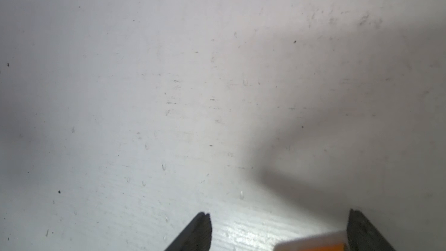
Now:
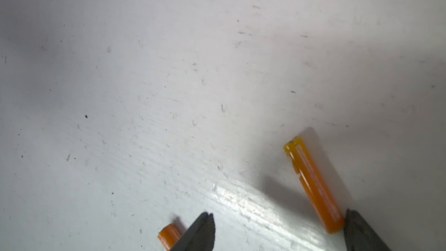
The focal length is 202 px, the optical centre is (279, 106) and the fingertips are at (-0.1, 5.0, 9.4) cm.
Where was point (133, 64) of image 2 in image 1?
[92, 139]
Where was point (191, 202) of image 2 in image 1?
out of view
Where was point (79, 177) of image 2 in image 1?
[57, 250]
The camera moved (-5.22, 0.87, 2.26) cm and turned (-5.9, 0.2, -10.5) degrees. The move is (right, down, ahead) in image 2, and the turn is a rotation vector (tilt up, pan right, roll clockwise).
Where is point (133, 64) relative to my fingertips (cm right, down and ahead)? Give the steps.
In image 1: (92, 139)
Lens distortion: small
Without the rotation = (92, 139) rotated by (5.9, -0.2, 10.5) degrees = (90, 84)
Shift in x = 90 - 133 = -43 px
Pixels from centre = 90 - 279 = -189 px
Depth = (focal length · move right - pixels from centre · move ahead) / shift = (202 · (-5.22) - (-189) · 2.26) / (-43) = (-1054.44 - (-427.14)) / (-43) = -627.3 / (-43) = 14.6 cm
Right of the camera ≈ -10.6 cm
Down from the camera ≈ -2.8 cm
Offset = (right, down, depth) - fingertips = (-10.6, -2.8, 14.6) - (-0.1, 5.0, 9.4) = (-10.5, -7.8, 5.2) cm
Is that point where the fingertips would close? no
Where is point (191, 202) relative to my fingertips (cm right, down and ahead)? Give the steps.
In image 1: out of view, so can't triangulate
Depth by eye ≈ 13.1 cm
Right of the camera ≈ -5.7 cm
Down from the camera ≈ 5.9 cm
Offset = (right, down, depth) - fingertips = (-5.7, 5.9, 13.1) - (-0.1, 5.0, 9.4) = (-5.6, 0.9, 3.7) cm
Is that point where the fingertips would close? no
